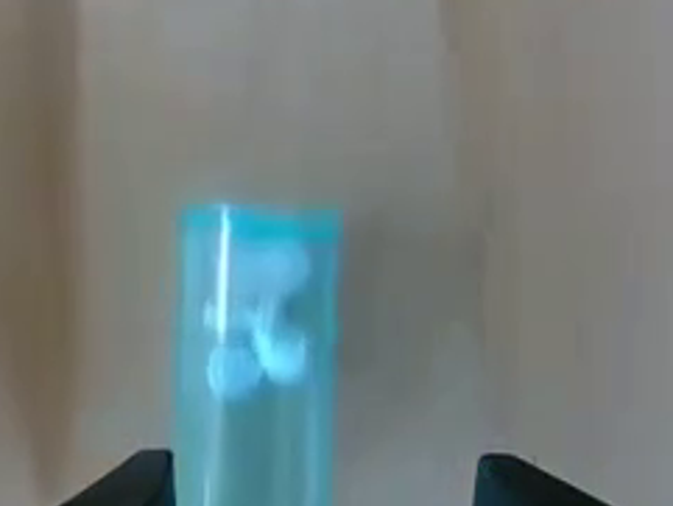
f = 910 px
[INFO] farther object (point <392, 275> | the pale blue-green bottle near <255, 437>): point <392, 275>
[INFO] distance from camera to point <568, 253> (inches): 6.2
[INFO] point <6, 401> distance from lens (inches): 5.3
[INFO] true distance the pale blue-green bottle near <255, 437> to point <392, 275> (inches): 1.4
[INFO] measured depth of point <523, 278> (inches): 6.1
